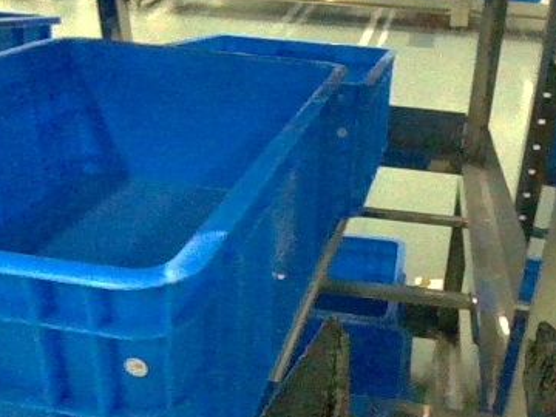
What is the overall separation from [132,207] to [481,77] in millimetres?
609

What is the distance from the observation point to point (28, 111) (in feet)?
2.148

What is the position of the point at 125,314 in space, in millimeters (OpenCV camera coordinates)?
(-63, 44, 274)

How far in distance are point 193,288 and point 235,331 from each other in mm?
81

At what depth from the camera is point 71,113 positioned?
0.713m

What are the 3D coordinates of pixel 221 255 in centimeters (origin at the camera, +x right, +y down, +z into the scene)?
(-2.6, 2.2, 29.6)

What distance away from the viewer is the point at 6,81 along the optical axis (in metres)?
0.618

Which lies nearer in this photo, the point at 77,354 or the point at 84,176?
the point at 77,354

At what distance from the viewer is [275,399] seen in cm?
8.1

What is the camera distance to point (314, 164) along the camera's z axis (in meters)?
0.519

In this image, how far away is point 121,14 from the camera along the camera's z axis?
1.111 metres

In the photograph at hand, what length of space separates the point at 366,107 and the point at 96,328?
0.480 metres

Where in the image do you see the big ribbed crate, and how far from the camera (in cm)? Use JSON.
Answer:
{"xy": [94, 249], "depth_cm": 61.1}

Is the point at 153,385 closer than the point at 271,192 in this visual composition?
Yes

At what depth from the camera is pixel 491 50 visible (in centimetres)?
95.6

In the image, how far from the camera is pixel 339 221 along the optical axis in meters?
0.720

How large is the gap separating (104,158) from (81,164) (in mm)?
26

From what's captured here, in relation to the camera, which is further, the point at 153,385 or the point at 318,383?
the point at 153,385
